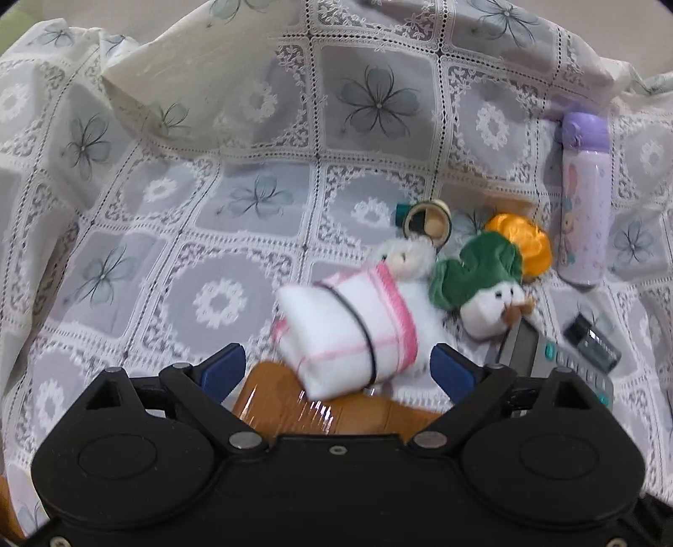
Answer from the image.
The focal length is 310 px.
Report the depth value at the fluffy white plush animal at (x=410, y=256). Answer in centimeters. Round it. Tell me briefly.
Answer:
The distance between the lens and the fluffy white plush animal at (x=410, y=256) is 24 cm.
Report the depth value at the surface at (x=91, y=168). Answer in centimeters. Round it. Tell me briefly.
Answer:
The distance between the lens and the surface at (x=91, y=168) is 25 cm.
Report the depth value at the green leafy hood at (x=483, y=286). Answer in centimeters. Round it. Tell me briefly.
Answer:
The distance between the lens and the green leafy hood at (x=483, y=286) is 22 cm.
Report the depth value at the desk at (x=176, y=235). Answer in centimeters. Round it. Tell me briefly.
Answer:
The distance between the lens and the desk at (x=176, y=235) is 28 cm.
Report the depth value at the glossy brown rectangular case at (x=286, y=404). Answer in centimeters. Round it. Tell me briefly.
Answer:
The distance between the lens and the glossy brown rectangular case at (x=286, y=404) is 18 cm.
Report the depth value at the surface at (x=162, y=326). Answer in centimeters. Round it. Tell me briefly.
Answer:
The distance between the lens and the surface at (x=162, y=326) is 22 cm.
